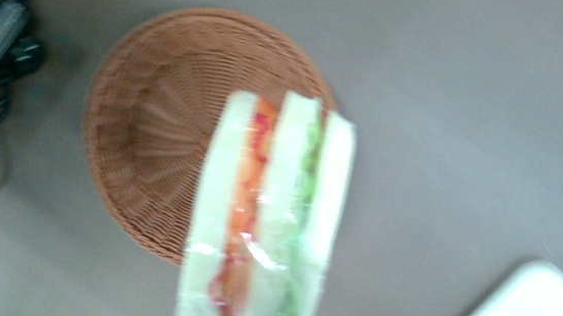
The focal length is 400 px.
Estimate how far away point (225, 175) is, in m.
0.143
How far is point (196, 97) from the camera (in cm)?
46.8
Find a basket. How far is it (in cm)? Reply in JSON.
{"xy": [164, 128], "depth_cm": 48.0}
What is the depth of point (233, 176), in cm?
14.3
